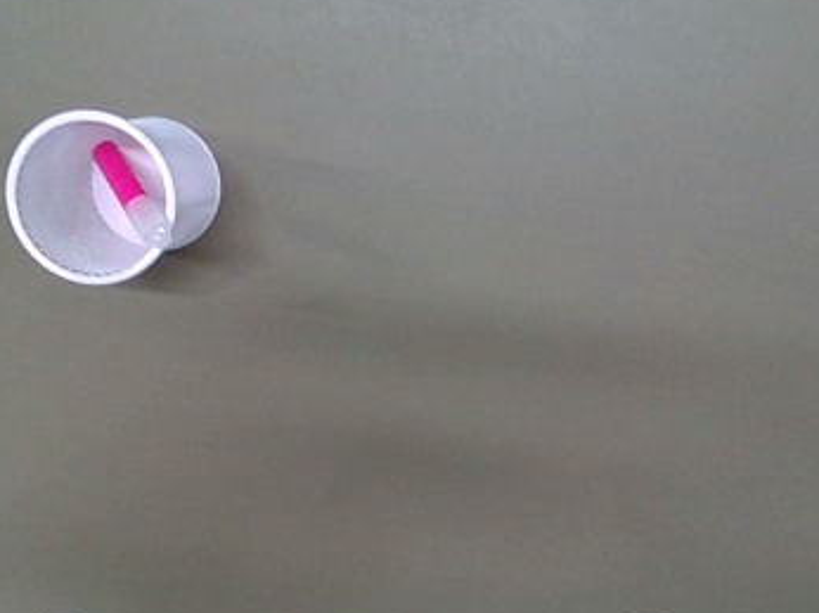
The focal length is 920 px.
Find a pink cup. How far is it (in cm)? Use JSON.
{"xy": [84, 199], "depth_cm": 54.7}
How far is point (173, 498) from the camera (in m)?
0.607
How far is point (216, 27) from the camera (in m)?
0.545
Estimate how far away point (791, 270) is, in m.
0.550
